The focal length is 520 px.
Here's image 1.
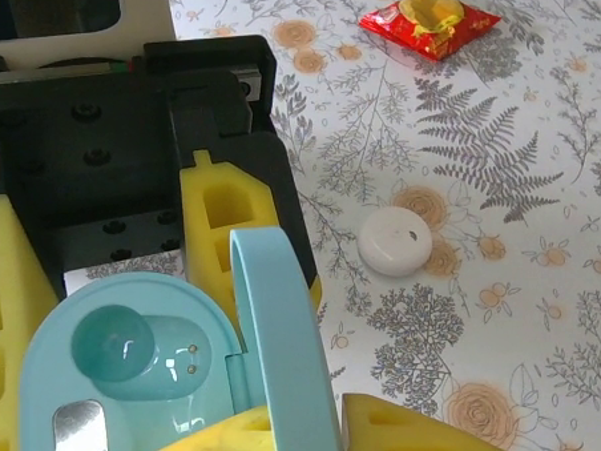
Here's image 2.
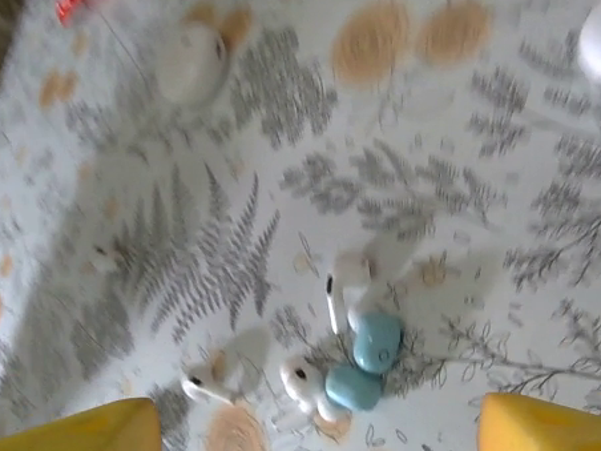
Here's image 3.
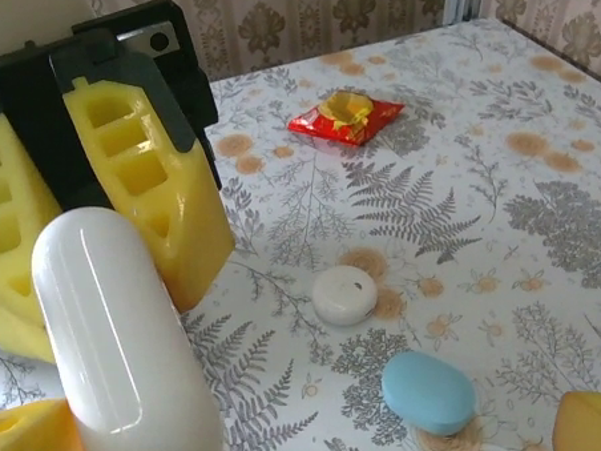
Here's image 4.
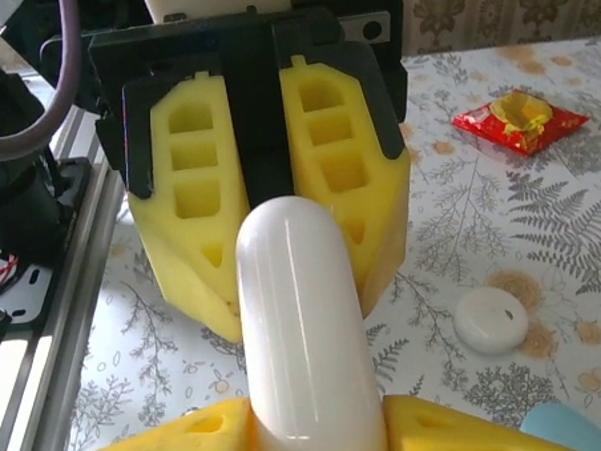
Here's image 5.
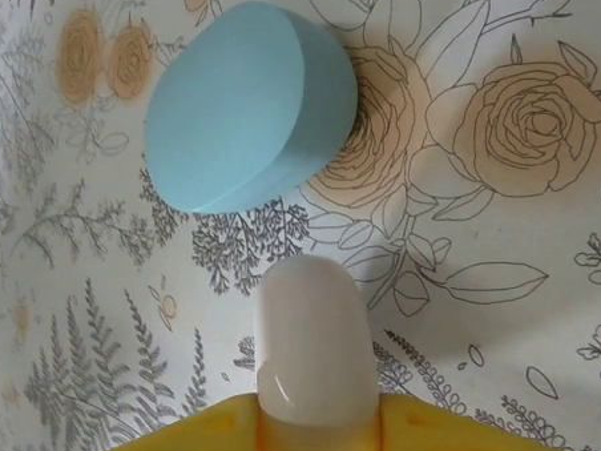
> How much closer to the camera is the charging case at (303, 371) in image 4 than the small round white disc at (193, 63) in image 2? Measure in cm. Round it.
21
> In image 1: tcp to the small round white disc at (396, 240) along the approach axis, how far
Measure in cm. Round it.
23
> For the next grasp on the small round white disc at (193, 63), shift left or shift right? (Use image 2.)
left
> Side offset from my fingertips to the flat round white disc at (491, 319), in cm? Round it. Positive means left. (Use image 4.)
-12
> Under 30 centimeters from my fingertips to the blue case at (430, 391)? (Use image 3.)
Yes.
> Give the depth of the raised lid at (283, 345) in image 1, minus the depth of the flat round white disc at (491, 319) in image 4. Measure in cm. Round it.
-28
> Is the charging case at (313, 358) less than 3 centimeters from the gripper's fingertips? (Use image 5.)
Yes.
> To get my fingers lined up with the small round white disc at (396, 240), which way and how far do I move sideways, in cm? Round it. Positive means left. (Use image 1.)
-5
